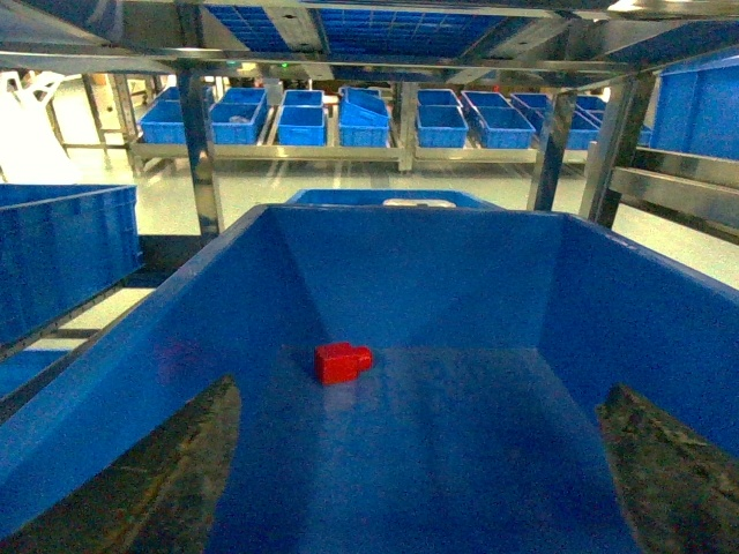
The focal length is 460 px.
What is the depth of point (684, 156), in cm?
72.7
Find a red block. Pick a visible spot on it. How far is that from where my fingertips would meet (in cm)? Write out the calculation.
Where the fingertips would meet: at (420, 391), depth: about 10.1 cm
Red block: at (343, 361), depth: about 47.7 cm
Forward = object depth - fingertip depth = 47.7 - 10.1 = 37.6 cm
Right of the fingertips: about -4.6 cm
Down from the fingertips: about 5.4 cm
Distance = sqrt(forward^2 + right^2 + down^2) = sqrt(37.6^2 + (-4.6)^2 + 5.4^2) = 38.3 cm
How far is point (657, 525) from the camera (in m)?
0.081
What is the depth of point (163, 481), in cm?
6.8
